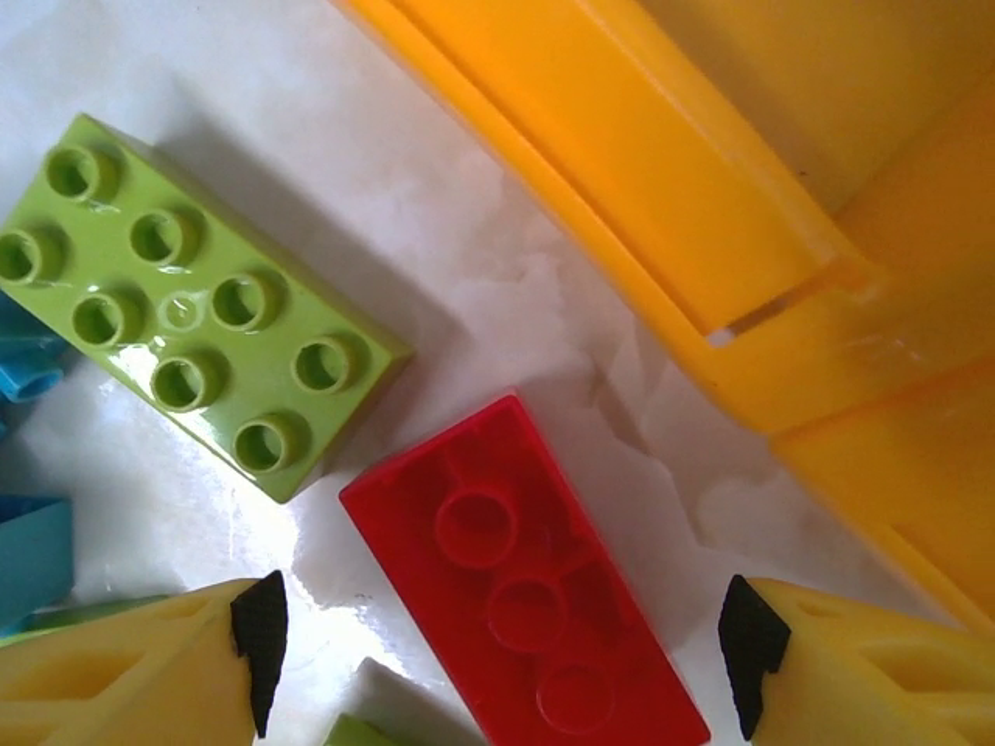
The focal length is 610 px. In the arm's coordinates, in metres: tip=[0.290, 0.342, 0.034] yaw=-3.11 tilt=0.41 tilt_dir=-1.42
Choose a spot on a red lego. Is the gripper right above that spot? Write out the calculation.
Red lego: at (471, 519)
Where the gripper would land: (504, 589)
Gap right in the image ~ -0.006 m
Gap up in the image ~ 0.012 m
Image right, in the arm's axes = (cos(yaw), sin(yaw)) = (cos(-3.11), sin(-3.11)) = (-1.000, -0.032)
Image up, in the arm's axes = (-sin(yaw), cos(yaw)) = (0.032, -1.000)
Move = gap right * image right + gap up * image up = -0.006 * (-1.000, -0.032) + 0.012 * (0.032, -1.000) = (0.006, -0.012) m
Target = tip + move = (0.290, 0.342) + (0.006, -0.012) = (0.296, 0.330) m
Distance to move = sqrt(0.006**2 + (-0.012)**2) = 0.013 m
Lined up (within 0.02 m)? 0.013 < 0.02, so yes
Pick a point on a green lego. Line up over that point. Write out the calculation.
Green lego: at (122, 252)
Where the gripper would land: (504, 589)
Gap right in the image ~ -0.061 m
Gap up in the image ~ 0.056 m
Image right, in the arm's axes = (cos(yaw), sin(yaw)) = (cos(-3.11), sin(-3.11)) = (-1.000, -0.032)
Image up, in the arm's axes = (-sin(yaw), cos(yaw)) = (0.032, -1.000)
Move = gap right * image right + gap up * image up = -0.061 * (-1.000, -0.032) + 0.056 * (0.032, -1.000) = (0.063, -0.054) m
Target = tip + move = (0.290, 0.342) + (0.063, -0.054) = (0.353, 0.288) m
Distance to move = sqrt(0.063**2 + (-0.054)**2) = 0.083 m
Lined up before the move (within 0.02 m)? 0.083 >= 0.02, so no
